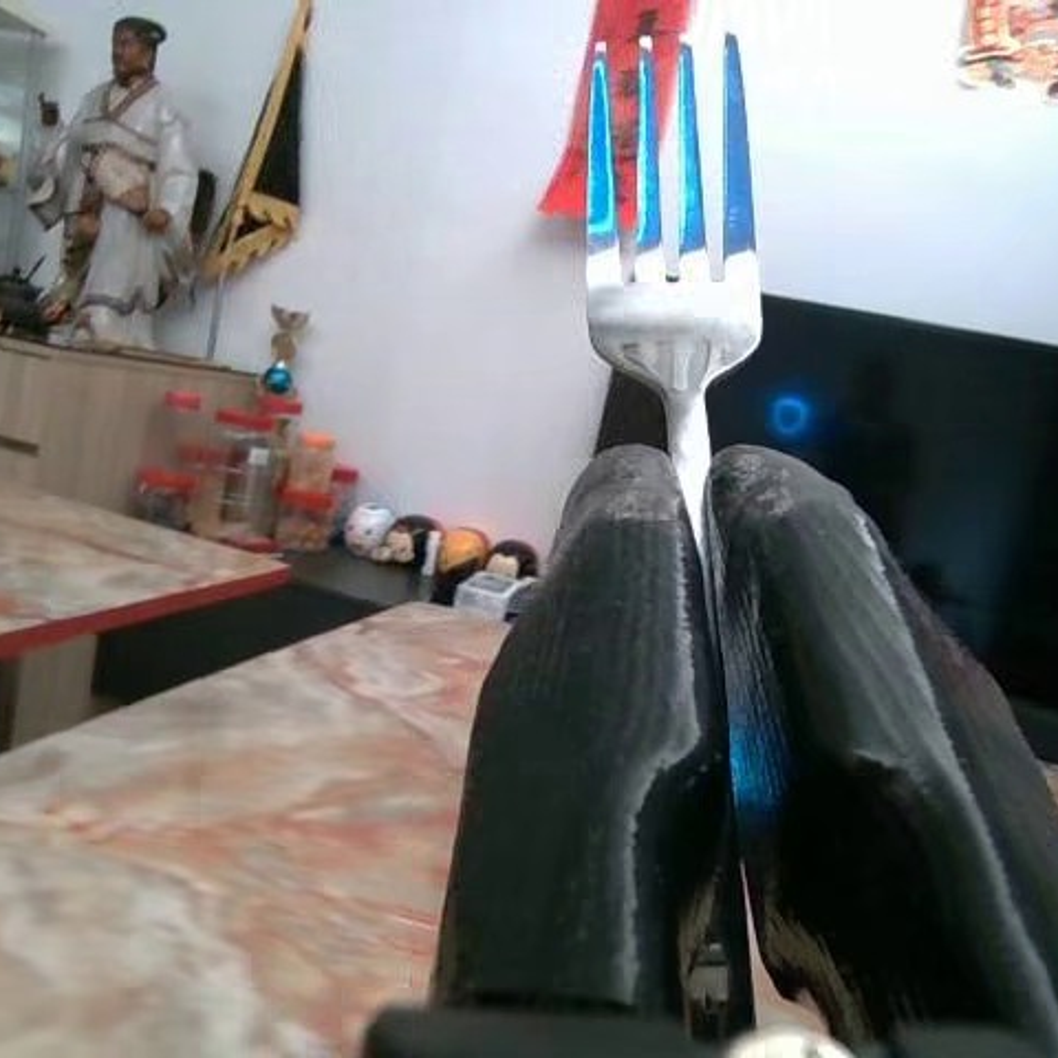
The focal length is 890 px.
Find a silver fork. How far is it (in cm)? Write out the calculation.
Pixel: (673, 336)
Endpoints: (587, 301), (759, 297)
Apparent size = √((759 − 587)² + (301 − 297)²) = 172 px
True size ≈ 2.3 cm
Depth = focal length × true size / apparent size = 890 × 2.3 / 172 = 11.9 cm
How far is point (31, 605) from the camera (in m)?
0.723
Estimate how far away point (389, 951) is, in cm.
37.3
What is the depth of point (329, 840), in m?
0.451
